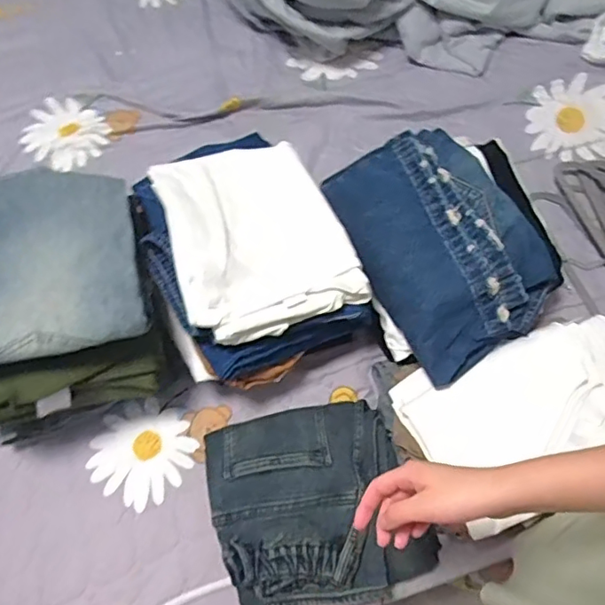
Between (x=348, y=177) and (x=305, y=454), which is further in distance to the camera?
(x=348, y=177)

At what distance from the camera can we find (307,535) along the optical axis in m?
0.722

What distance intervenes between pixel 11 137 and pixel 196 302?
609 millimetres

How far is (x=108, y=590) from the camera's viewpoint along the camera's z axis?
75.3 cm

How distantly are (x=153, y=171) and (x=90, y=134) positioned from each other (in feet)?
1.000

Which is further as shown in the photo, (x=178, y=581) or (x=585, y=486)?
(x=178, y=581)

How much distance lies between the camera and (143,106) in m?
0.998

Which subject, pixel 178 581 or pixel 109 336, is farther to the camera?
pixel 178 581

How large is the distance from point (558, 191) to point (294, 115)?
47.3cm

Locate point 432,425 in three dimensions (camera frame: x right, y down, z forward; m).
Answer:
(0.177, 0.167, 0.746)

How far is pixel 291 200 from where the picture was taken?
761 mm

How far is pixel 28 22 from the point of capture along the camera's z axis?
1092mm

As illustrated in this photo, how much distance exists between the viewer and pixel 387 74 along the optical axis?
3.315ft

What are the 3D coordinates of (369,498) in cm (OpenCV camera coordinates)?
(6.0, 17.5, 48.9)

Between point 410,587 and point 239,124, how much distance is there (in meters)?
0.787

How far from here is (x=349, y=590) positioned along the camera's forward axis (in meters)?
0.703

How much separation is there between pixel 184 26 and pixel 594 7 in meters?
0.759

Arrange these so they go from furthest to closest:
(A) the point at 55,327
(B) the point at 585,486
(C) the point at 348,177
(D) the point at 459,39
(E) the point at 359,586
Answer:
(D) the point at 459,39, (C) the point at 348,177, (E) the point at 359,586, (A) the point at 55,327, (B) the point at 585,486

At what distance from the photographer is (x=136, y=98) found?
3.309 ft

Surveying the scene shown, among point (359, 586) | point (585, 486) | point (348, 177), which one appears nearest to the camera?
point (585, 486)

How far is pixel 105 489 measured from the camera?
31.65 inches

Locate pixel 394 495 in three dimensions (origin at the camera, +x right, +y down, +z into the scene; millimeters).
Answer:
(82, 173, 492)

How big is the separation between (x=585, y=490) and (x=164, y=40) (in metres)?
1.033
